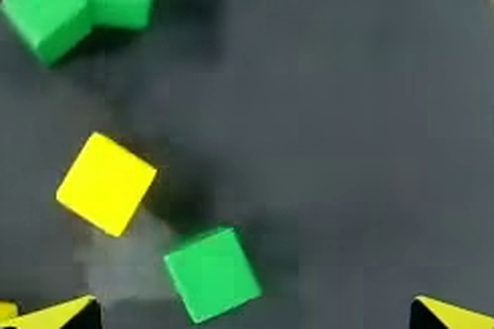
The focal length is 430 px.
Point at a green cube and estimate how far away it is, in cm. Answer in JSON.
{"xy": [210, 271], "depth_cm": 15.5}
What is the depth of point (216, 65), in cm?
19.8
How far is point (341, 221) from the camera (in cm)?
20.4
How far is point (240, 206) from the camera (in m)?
0.191
